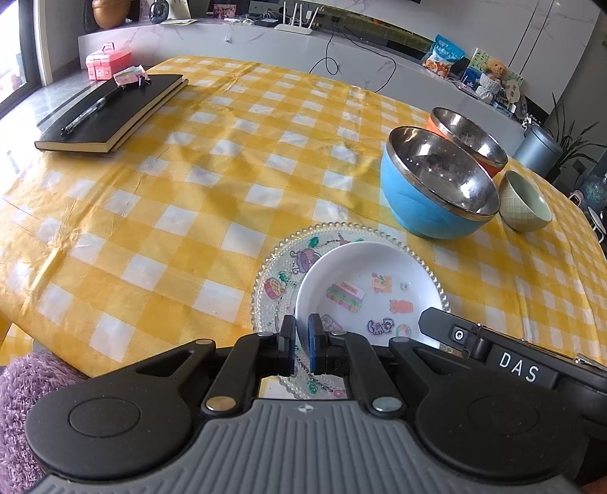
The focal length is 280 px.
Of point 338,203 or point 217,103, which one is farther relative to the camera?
point 217,103

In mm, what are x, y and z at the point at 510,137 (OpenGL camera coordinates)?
(1268, 712, -1294)

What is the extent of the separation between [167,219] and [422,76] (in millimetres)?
1527

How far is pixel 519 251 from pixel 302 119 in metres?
0.348

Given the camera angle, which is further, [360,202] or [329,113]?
[329,113]

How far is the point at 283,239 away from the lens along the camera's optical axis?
0.229 metres

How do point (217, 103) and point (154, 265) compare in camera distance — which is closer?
point (154, 265)

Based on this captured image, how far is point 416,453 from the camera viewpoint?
4.2 centimetres

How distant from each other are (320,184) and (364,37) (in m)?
1.617

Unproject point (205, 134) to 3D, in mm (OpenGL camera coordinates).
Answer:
(-115, 138, -295)

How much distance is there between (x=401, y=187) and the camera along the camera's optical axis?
8.62 inches

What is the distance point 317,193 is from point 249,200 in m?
0.068

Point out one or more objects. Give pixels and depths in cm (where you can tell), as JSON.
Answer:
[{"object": "yellow checked cloth", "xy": [190, 213], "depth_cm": 22.6}, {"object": "pen", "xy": [93, 109], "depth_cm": 25.4}, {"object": "blue steel-lined bowl", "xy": [429, 213], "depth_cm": 21.4}, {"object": "pink box", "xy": [108, 65], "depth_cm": 109.6}, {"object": "orange steel-lined bowl", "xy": [434, 122], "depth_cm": 30.5}, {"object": "clear beaded glass plate", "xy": [281, 274]}]

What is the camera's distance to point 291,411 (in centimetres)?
5.8

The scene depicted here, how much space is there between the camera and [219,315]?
0.598ft

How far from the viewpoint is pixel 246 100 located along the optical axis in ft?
1.190

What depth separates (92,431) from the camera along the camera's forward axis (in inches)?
1.52

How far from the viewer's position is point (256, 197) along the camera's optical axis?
25.1 centimetres
